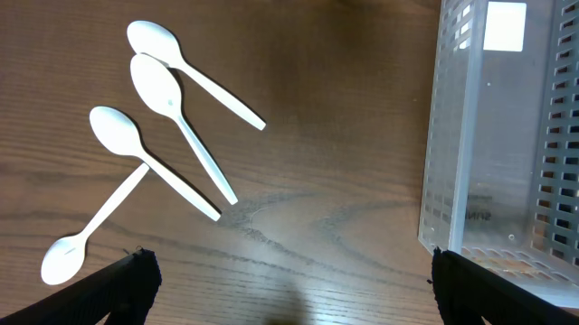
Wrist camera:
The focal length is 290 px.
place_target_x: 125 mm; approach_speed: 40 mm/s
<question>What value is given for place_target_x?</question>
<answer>125 mm</answer>
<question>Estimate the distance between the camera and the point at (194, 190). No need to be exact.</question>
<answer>About 12 inches.</answer>
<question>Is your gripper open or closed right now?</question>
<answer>Your gripper is open.</answer>
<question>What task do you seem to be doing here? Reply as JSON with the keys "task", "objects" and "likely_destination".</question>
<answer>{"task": "picking up spoons and putting them in a basket", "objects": "white plastic spoons", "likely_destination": "white plastic basket"}</answer>
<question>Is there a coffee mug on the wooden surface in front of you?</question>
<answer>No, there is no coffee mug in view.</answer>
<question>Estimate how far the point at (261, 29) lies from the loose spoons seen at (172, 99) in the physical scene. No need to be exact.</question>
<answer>About 4 inches.</answer>
